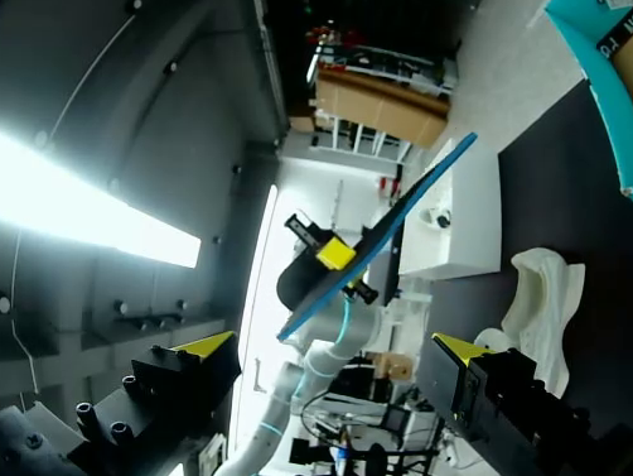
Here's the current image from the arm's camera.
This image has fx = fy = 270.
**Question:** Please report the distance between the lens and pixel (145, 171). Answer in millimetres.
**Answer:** I'd say 2546 mm.

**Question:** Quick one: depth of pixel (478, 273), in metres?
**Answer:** Approximately 0.567 m.

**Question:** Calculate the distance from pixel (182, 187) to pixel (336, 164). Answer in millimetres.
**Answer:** That's roughly 2922 mm.

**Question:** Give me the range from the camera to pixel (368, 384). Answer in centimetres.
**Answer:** About 397.7 cm from the camera.

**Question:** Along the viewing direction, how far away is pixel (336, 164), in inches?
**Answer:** Depth: 200.1 in.

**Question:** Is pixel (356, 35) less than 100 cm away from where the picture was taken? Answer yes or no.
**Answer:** no

